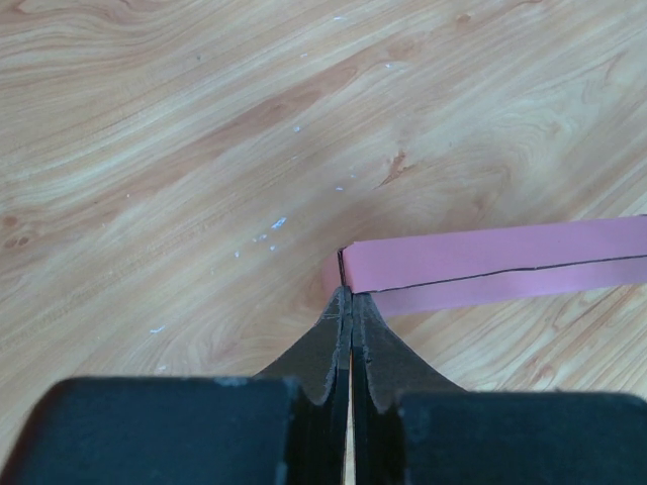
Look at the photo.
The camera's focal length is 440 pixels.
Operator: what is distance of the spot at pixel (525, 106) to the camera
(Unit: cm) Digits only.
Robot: 26.6
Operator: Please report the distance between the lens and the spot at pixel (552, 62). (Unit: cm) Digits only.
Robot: 27.5
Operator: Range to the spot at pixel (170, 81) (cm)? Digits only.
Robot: 23.7
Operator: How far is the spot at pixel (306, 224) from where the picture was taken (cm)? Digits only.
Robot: 23.5
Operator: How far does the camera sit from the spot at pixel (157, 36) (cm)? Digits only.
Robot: 24.0
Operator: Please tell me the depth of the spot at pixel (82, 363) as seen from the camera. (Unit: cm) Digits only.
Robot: 20.9
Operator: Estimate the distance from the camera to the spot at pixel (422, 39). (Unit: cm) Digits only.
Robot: 26.3
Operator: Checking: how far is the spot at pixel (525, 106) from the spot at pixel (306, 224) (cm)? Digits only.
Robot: 15.9
